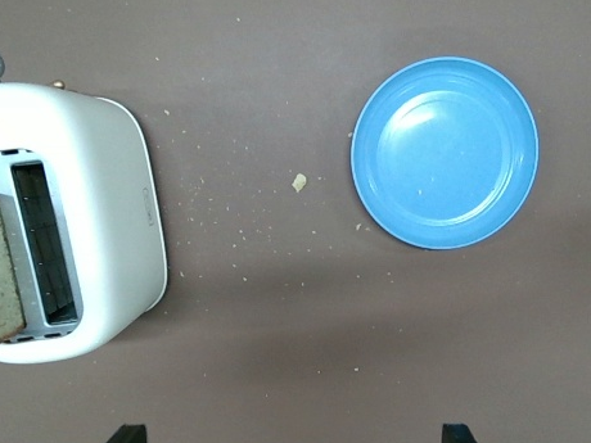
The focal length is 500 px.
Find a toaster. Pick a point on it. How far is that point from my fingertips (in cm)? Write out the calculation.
Where the fingertips would meet: at (297, 434), depth ≈ 16.4 cm
Toaster: at (62, 157), depth ≈ 37.5 cm
Ahead = object depth - fingertip depth = 37.5 - 16.4 = 21.1 cm
Right of the fingertips ≈ -19.1 cm
Down from the fingertips ≈ -13.0 cm
Straight-line distance = √(ahead² + right² + down²) = √(21.1² + (-19.1)² + (-13.0)²) = 31.3 cm
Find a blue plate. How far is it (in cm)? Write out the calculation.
Position in the image: (445, 138)
Edges: (445, 58), (445, 248)
Span in pixels = 248 - 58 = 190 px
Real span ≈ 19.8 cm
Distance from the camera = focal length × real span / span in pixels = 500 × 19.8 / 190 = 52.1 cm
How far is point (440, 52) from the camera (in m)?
0.53
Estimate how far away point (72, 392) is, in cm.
57.7
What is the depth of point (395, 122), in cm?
52.6
